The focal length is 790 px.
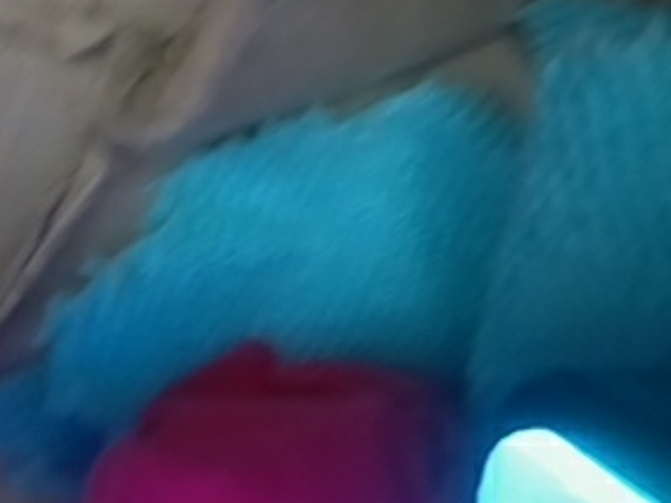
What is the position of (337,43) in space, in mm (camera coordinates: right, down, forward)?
(1, -23, 86)

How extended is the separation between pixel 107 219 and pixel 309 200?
2.5 centimetres

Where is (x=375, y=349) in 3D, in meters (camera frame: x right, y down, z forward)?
(0.005, 0.012, 0.103)

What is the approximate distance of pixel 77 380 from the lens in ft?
0.299

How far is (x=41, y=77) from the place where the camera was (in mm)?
91

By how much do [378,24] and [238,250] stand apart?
0.032 metres

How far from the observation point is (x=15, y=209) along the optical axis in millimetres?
94

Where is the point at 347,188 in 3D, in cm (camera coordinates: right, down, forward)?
(0.2, -0.8, 9.9)

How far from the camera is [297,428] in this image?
0.083 meters

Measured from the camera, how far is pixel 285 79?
0.285 feet

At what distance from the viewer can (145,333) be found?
0.308ft

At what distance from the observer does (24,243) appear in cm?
9.5

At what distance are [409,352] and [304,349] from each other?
0.013m

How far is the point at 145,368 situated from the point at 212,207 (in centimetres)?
2.1

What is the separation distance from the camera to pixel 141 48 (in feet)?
0.306

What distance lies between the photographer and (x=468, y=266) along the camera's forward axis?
102 mm
